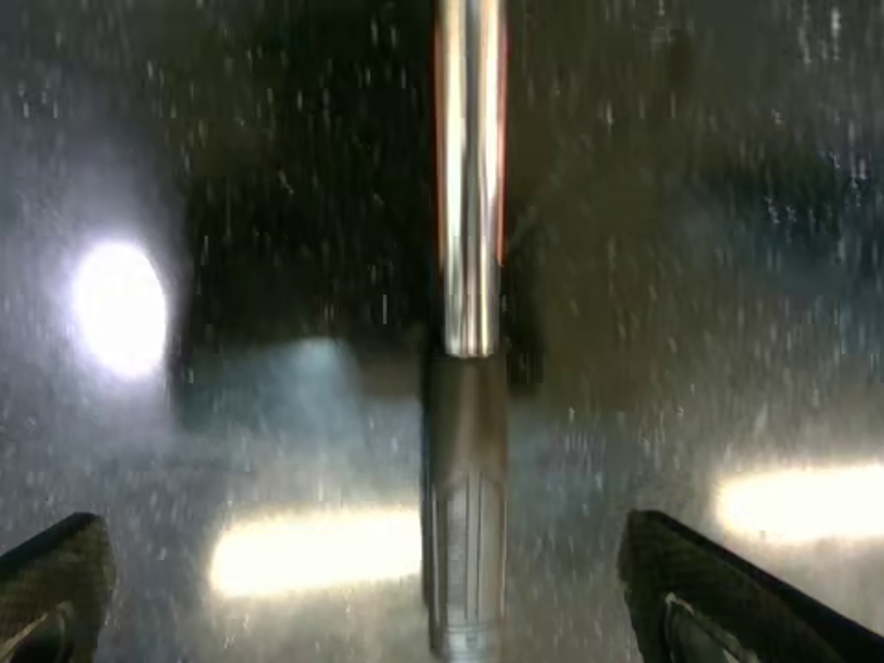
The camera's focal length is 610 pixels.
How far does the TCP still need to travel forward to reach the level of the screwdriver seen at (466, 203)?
Roughly 2.8 cm.
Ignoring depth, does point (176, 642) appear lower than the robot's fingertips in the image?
Yep.
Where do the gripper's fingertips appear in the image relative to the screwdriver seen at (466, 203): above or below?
Below.
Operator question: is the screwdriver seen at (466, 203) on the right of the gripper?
Yep.
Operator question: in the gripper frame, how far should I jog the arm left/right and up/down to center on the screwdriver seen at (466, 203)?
1.6 cm to the right, then 4.5 cm up.
